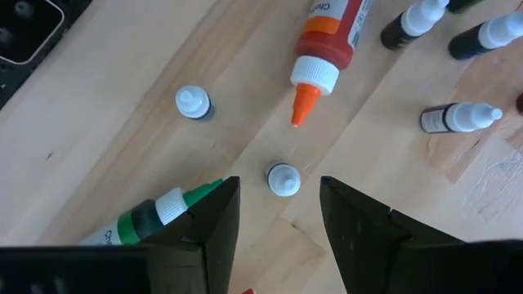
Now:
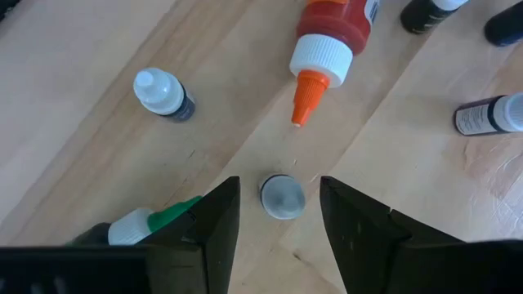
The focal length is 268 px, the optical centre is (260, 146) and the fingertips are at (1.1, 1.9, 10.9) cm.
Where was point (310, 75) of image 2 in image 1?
[306, 87]
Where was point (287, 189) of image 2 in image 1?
[287, 174]
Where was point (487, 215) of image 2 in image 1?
[443, 196]
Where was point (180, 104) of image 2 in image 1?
[206, 111]
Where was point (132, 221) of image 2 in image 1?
[173, 198]
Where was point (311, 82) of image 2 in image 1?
[306, 93]
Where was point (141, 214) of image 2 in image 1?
[178, 192]
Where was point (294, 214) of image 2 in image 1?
[293, 192]
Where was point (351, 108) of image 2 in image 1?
[339, 109]
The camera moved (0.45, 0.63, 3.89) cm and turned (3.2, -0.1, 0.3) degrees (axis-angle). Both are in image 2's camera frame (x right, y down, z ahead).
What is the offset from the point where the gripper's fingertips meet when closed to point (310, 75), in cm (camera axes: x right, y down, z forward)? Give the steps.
Match in image 1: (306, 87)
Lens distortion: small
Corrected for the turn = (306, 87) rotated by (-3.2, 0.1, -0.3) degrees = (306, 102)
Parallax in y = 102 - 75 = 27 px
Pixels from centre = 102 - 146 = -44 px
Depth = (focal length × move down - pixels from centre × move ahead) / parallax = (268 × 0.63 - (-44) × 3.89) / 27 = (168.84 - (-171.16)) / 27 = 340 / 27 = 12.6 cm
Right of the camera = (x - centre x) × depth / focal length = (310 - 260) × 12.6 / 268 = 2.4 cm
Down from the camera = (y - centre y) × depth / focal length = (75 - 146) × 12.6 / 268 = -3.3 cm
Offset = (right, down, depth) - fingertips = (2.4, -3.3, 12.6) - (1.1, 1.9, 10.9) = (1.3, -5.2, 1.7) cm
Between the fingers? no
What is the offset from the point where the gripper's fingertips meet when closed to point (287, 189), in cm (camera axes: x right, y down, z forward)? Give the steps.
Match in image 1: (287, 174)
Lens distortion: small
Corrected for the turn = (287, 174) rotated by (-3.2, 0.1, -0.3) degrees = (288, 189)
Parallax in x = 288 - 287 = 1 px, too small to triangulate
Depth by eye ≈ 11.0 cm
Right of the camera = (x - centre x) × depth / focal length = (287 - 260) × 11.0 / 268 = 1.1 cm
Down from the camera = (y - centre y) × depth / focal length = (189 - 146) × 11.0 / 268 = 1.8 cm
Offset = (right, down, depth) - fingertips = (1.1, 1.8, 11.0) - (1.1, 1.9, 10.9) = (0.0, -0.1, 0.1) cm
Between the fingers? yes
